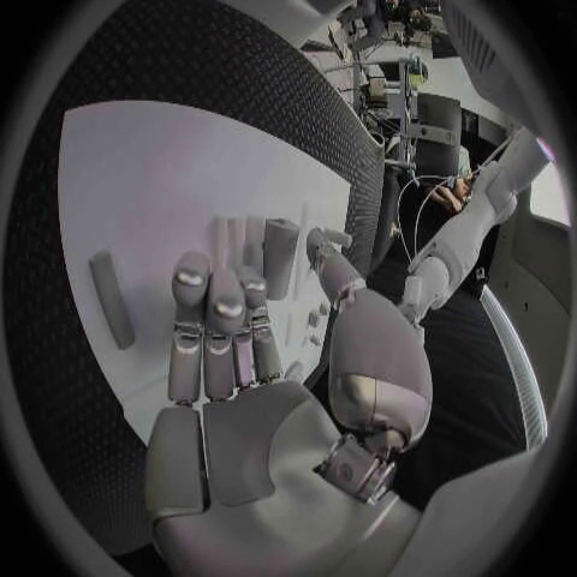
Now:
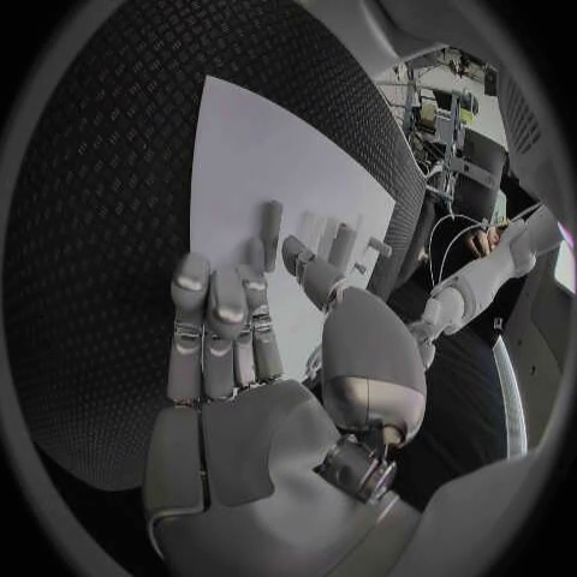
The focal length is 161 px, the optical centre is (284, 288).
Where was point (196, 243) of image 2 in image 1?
[81, 315]
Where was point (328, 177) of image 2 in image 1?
[239, 169]
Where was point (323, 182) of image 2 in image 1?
[232, 177]
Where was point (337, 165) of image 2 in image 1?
[251, 150]
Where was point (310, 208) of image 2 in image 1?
[219, 219]
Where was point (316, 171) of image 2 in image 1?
[217, 167]
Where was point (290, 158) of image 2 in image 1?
[169, 163]
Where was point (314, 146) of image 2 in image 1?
[205, 135]
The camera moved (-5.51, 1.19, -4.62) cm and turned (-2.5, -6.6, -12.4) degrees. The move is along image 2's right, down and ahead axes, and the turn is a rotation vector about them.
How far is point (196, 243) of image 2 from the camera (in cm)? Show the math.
Match in image 1: (81, 315)
Lens distortion: too large to triangulate
Depth ≈ 11.2 cm
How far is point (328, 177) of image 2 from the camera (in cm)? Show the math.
Match in image 1: (239, 169)
Lens distortion: too large to triangulate
Depth ≈ 16.2 cm
